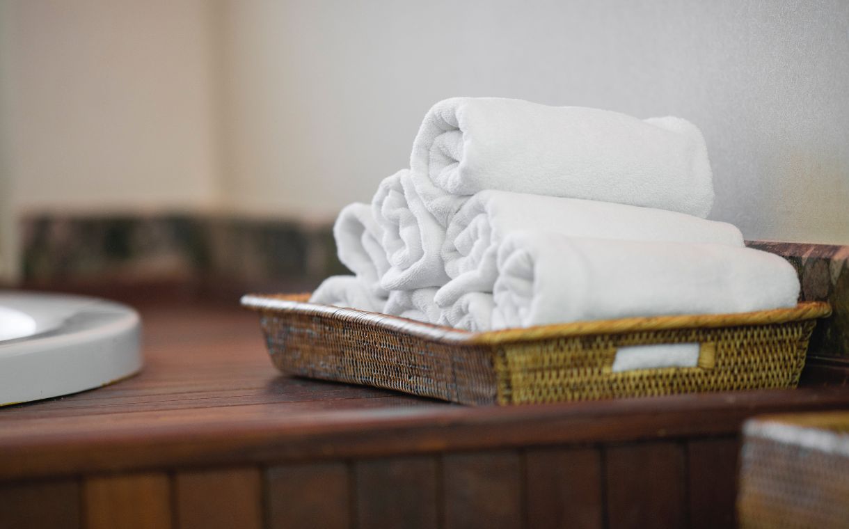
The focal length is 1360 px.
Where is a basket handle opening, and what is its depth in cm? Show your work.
Pixel: (664, 356)
Endpoints: (613, 359), (716, 353)
Apparent span = √((716 - 613)² + (359 - 353)²) = 103 px
Real span ≈ 6.5 cm
Depth = focal length · real span / apparent span = 1360 · 6.5 / 103 = 85.8 cm
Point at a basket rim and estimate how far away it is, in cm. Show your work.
Pixel: (541, 331)
Endpoints: (240, 301), (826, 314)
Apparent span = √((826 - 240)² + (314 - 301)²) = 586 px
Real span ≈ 37.6 cm
Depth = focal length · real span / apparent span = 1360 · 37.6 / 586 = 87.3 cm
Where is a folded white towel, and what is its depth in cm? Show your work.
Pixel: (632, 280)
Endpoints: (495, 282), (795, 280)
Apparent span = √((795 - 495)² + (282 - 280)²) = 300 px
Real span ≈ 18.7 cm
Depth = focal length · real span / apparent span = 1360 · 18.7 / 300 = 84.8 cm
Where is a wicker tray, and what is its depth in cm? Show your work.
Pixel: (531, 353)
Endpoints: (267, 344), (802, 358)
Apparent span = √((802 - 267)² + (358 - 344)²) = 535 px
Real span ≈ 34.8 cm
Depth = focal length · real span / apparent span = 1360 · 34.8 / 535 = 88.5 cm
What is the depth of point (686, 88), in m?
1.067
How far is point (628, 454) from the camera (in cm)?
83.1
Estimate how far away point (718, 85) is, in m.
1.040
